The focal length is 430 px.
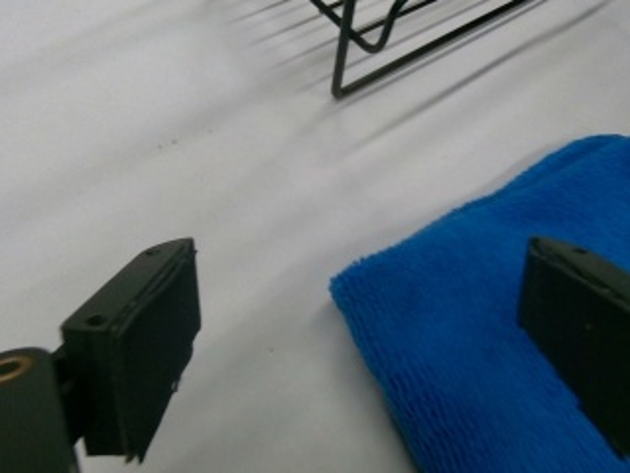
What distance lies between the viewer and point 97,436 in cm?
6.5

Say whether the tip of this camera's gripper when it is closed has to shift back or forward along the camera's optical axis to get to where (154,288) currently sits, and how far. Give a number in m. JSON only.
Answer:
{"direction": "back", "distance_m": 0.039}

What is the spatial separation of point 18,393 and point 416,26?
22.9cm

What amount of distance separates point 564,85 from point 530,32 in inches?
1.55

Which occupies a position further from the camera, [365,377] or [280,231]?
[280,231]

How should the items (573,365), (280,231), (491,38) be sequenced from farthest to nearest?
(491,38)
(280,231)
(573,365)

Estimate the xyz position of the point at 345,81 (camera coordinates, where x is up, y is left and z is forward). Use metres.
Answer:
(0.071, -0.014, 0.197)

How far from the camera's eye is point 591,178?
0.166 m

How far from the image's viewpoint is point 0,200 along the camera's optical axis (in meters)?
0.154

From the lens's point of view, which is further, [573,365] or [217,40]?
[217,40]

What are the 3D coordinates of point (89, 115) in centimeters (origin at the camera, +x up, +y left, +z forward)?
(5.0, 9.2, 17.4)

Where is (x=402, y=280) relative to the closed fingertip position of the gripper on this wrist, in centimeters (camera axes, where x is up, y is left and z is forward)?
(-0.7, -1.9, 2.6)

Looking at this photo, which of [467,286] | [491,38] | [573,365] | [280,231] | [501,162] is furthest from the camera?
[491,38]

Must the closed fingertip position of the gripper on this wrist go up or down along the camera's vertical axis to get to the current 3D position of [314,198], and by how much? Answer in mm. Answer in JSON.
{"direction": "up", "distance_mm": 22}

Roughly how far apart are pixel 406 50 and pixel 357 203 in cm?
9.5

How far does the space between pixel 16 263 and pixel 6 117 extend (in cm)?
6.6

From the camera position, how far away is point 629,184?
0.167m

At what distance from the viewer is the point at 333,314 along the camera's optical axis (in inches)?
5.79

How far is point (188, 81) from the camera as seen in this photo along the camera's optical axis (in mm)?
188

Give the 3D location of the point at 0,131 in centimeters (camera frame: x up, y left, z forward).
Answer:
(4.1, 12.3, 16.7)

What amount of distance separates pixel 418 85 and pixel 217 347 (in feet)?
0.487

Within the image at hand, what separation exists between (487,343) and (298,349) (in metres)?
0.058

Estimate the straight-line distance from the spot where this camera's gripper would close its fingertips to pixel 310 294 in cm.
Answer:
4.0

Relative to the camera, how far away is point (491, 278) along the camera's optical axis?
0.432ft

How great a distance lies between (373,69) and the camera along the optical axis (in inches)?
7.98

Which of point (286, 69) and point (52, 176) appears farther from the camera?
point (286, 69)

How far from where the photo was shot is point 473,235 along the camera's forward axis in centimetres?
14.0
